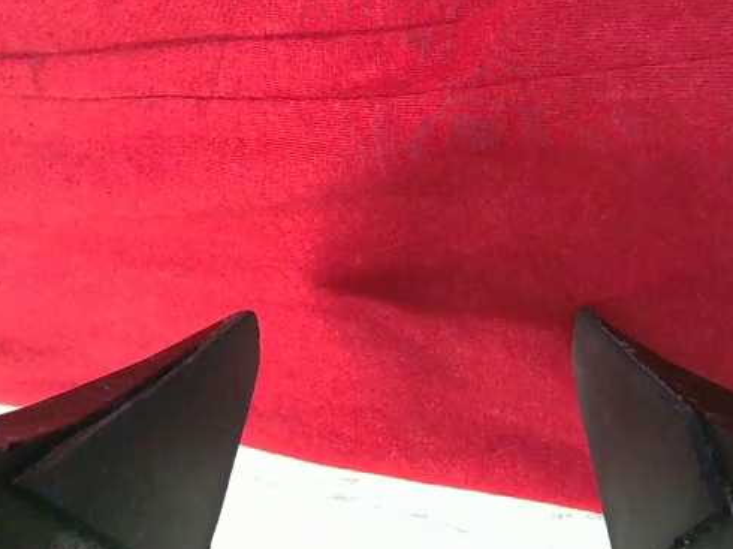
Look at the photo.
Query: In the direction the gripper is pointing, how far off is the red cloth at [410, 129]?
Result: 2.8 cm.
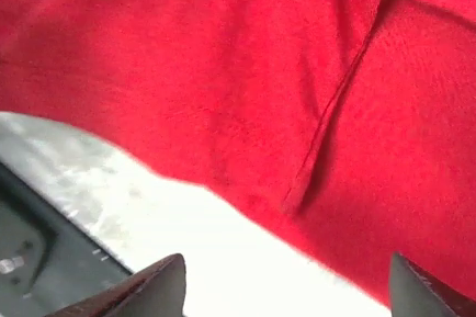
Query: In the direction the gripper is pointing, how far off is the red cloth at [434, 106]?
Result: 5.6 cm.
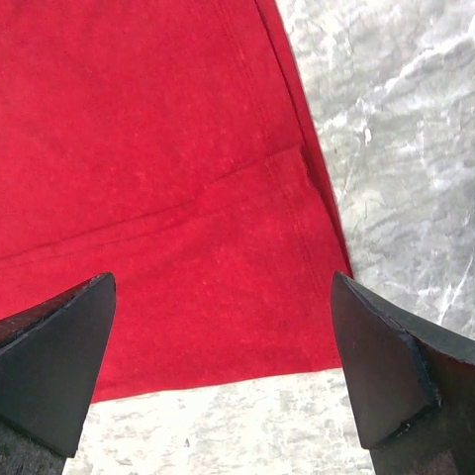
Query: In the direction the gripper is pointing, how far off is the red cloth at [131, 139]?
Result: 14.5 cm.
